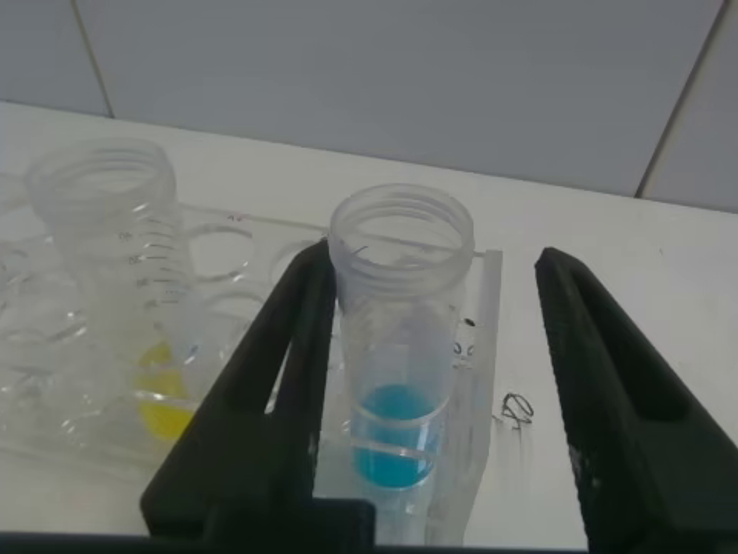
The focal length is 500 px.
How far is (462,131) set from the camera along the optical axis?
1.105 feet

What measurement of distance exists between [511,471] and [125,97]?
37.1 centimetres

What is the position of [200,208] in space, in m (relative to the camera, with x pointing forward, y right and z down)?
(0.323, -0.106, -0.043)

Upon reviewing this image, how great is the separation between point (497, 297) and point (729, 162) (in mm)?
188

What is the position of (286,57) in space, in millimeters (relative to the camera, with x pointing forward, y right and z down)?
(333, -54, -144)

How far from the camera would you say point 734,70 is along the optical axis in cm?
27.1

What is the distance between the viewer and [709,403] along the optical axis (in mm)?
215

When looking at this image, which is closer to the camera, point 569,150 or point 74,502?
point 74,502

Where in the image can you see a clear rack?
[0, 354]

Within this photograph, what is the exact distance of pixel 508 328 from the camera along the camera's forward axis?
0.247 metres

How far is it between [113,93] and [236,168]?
12.0 centimetres

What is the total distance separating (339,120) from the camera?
1.161 feet

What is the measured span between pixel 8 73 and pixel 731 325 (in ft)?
1.707

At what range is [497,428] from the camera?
0.206m

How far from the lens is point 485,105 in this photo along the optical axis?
321mm

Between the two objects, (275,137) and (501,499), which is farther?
(275,137)

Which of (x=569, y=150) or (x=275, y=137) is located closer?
(x=569, y=150)

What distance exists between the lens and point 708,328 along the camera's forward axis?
249 mm
